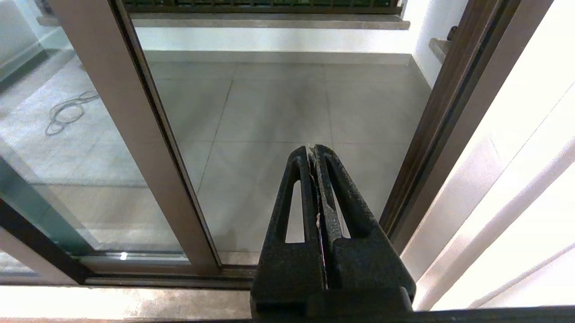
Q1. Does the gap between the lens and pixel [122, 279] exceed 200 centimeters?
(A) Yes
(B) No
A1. B

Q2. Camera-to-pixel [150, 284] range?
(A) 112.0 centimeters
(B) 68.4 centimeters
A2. A

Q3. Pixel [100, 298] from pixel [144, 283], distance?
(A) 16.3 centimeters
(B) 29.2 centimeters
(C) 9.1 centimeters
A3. A

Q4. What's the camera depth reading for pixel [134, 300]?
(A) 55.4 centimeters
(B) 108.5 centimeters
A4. B

